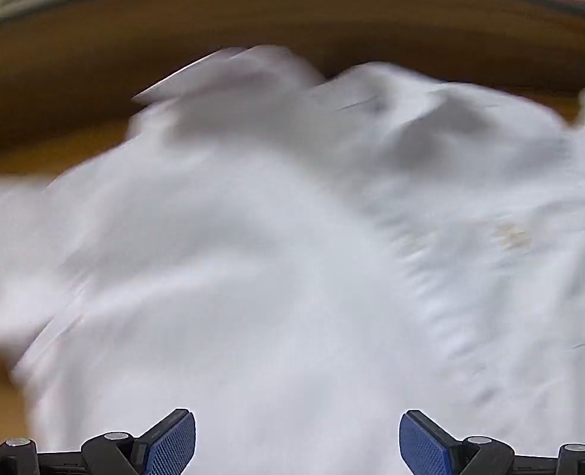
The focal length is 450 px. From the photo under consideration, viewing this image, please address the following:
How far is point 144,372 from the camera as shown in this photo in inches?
9.72

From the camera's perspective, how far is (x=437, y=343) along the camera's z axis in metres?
0.27

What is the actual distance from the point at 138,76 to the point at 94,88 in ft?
0.15

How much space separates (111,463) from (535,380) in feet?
0.89

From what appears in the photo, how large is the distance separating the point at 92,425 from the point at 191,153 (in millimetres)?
213

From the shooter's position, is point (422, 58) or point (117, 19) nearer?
point (117, 19)

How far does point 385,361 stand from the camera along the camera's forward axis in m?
0.26

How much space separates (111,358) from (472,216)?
11.29 inches

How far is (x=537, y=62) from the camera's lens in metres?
0.53

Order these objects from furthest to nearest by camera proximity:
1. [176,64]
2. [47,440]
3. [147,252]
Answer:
[176,64]
[147,252]
[47,440]

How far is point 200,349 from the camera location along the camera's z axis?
0.848ft

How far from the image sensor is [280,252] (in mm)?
304

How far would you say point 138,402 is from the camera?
0.23 metres

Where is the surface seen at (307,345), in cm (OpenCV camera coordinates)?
(0.9, 6.5, 26.4)

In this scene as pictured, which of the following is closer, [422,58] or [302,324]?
[302,324]

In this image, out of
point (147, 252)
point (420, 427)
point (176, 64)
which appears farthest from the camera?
point (176, 64)

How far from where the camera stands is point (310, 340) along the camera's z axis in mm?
266

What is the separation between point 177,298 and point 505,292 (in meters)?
0.23

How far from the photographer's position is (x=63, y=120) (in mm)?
404

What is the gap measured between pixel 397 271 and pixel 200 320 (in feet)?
0.45

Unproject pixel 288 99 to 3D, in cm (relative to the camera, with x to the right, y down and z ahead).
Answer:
(-0.4, -11.7, 36.3)

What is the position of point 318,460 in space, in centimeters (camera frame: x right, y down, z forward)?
(1.4, 12.1, 22.0)

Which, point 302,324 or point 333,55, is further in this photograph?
point 333,55
